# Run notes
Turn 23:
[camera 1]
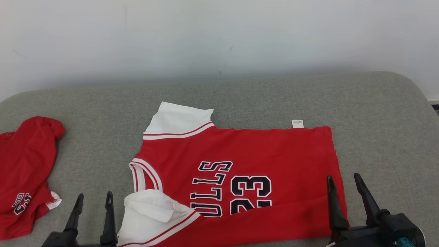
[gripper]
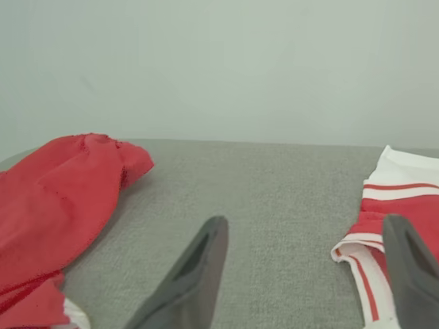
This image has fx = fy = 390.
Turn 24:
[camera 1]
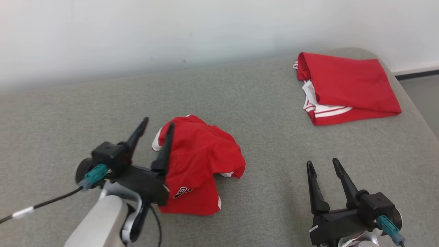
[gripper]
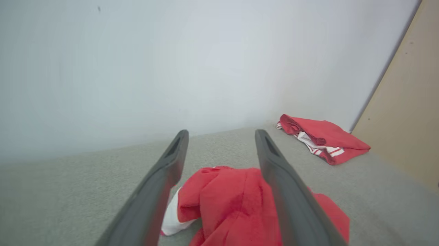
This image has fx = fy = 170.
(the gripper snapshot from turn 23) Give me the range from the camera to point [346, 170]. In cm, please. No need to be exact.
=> 35 centimeters.
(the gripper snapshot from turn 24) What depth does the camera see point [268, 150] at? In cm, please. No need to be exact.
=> 9 centimeters.
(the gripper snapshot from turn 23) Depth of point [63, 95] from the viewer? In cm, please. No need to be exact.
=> 65 centimeters.
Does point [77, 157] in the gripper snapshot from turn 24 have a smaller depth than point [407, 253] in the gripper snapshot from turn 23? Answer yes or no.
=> No.
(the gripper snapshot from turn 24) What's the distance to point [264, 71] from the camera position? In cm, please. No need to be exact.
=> 59 centimeters.
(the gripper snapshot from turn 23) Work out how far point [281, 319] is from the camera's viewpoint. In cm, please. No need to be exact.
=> 21 centimeters.
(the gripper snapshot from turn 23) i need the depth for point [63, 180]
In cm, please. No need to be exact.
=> 31 centimeters.
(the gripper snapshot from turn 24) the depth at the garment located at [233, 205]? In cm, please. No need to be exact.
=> 16 centimeters.
